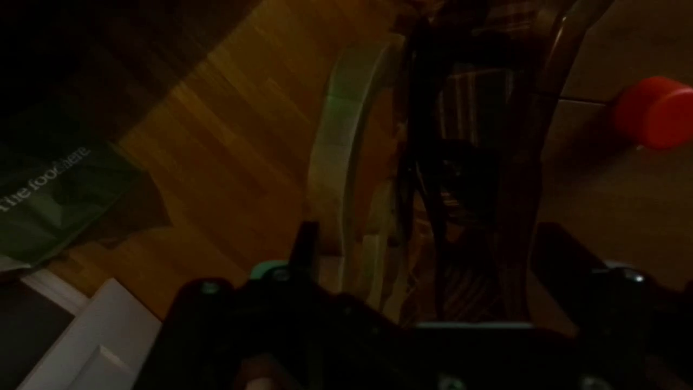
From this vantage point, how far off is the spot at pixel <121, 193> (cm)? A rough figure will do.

110 cm.

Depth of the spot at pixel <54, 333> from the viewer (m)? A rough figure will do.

1.24 m.

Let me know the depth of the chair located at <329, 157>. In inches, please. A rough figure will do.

8 in.

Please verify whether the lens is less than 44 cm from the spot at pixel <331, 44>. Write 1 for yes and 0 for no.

0

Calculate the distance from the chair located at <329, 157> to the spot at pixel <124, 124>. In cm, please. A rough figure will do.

113 cm.

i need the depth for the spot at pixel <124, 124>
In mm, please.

1128 mm.

